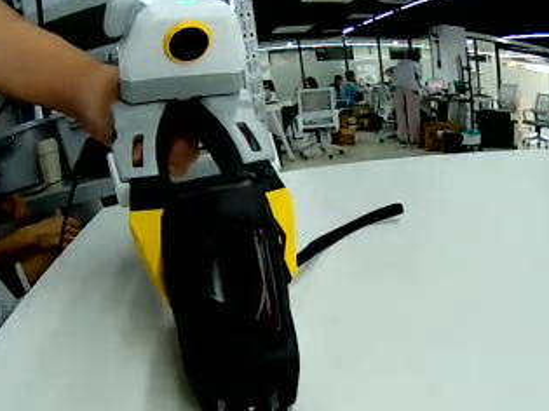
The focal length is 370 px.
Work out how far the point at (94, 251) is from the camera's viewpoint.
0.339 m.
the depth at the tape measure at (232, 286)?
0.124 m.
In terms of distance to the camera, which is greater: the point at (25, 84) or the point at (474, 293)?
The point at (25, 84).
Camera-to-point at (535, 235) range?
0.254 m.
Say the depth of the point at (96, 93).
0.250 m.
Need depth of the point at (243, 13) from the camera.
0.871 m.
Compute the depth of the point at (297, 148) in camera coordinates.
4.339 m.
